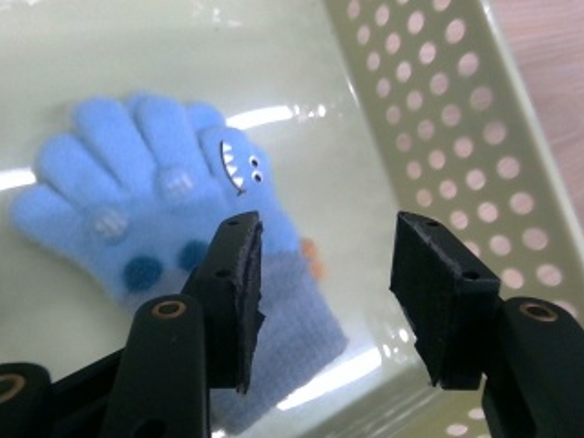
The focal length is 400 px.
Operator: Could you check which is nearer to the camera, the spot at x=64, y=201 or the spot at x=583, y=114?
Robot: the spot at x=64, y=201
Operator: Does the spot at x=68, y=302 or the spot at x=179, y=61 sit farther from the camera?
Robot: the spot at x=179, y=61
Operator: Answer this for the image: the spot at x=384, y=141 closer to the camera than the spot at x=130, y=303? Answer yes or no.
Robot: no
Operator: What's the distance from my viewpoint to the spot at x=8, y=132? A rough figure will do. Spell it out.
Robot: fifteen centimetres
